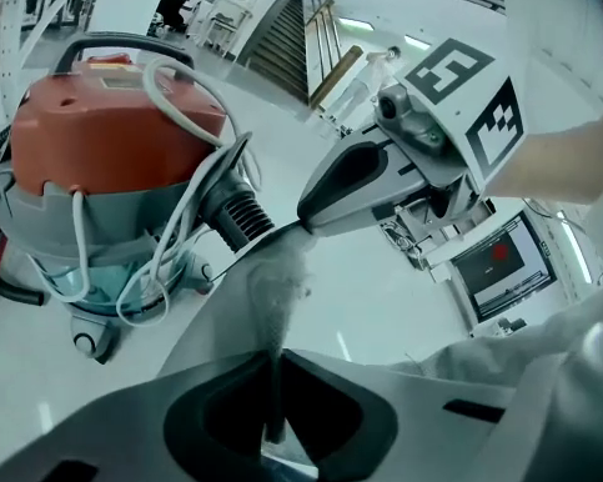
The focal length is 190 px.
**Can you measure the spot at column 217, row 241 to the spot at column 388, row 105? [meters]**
0.628 meters

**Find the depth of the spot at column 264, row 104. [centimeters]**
104.1 centimeters

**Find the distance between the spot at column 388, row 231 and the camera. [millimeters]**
2203 millimeters

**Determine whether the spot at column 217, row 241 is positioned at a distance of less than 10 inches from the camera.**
nope

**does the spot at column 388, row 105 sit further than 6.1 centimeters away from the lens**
yep

